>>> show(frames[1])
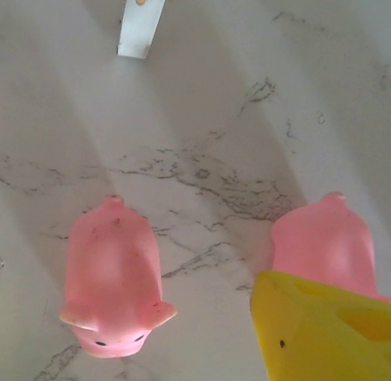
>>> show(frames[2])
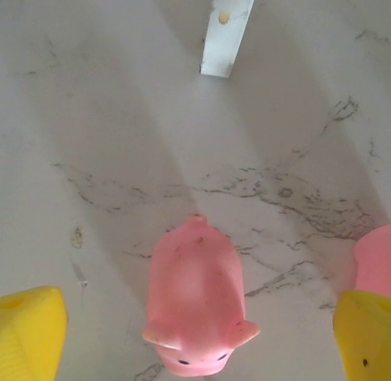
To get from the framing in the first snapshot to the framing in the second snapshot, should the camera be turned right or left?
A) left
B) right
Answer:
A
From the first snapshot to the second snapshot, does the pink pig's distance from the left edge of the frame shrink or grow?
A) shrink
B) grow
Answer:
B
